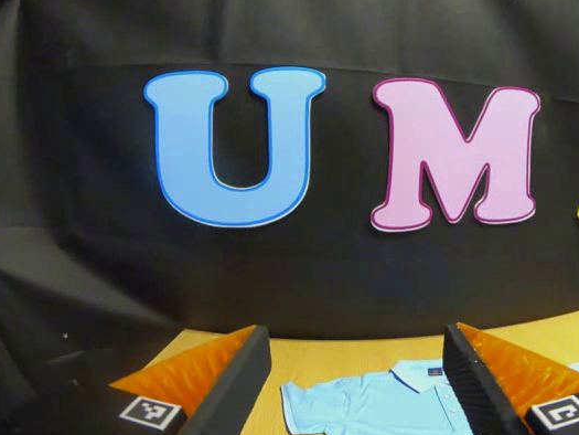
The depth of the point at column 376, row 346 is 71.6 centimetres.
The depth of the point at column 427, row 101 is 56.6 centimetres.
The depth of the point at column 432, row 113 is 57.1 centimetres.
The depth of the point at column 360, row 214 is 62.4 centimetres.
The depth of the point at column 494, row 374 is 9.4 centimetres.
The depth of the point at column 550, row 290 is 66.4 centimetres.
